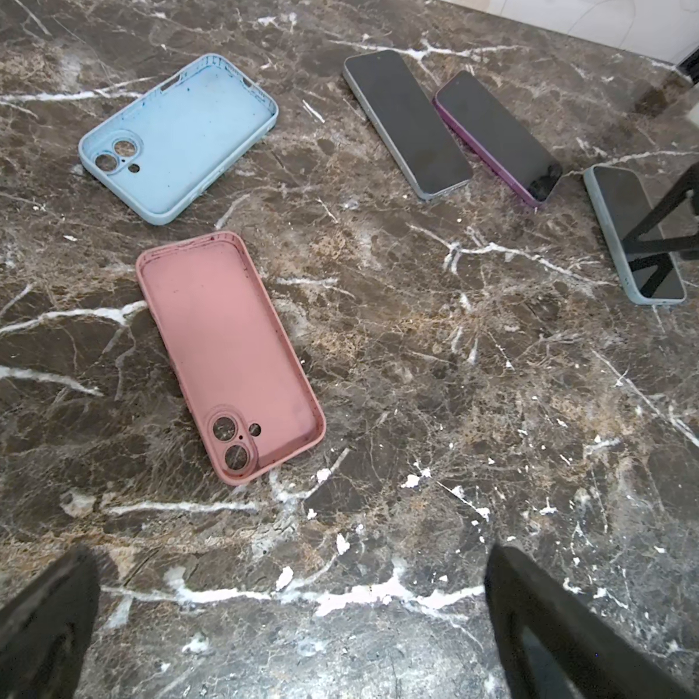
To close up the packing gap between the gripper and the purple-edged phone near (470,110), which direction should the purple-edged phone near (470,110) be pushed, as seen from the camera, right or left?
Left
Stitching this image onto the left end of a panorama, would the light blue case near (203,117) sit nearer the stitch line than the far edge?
No
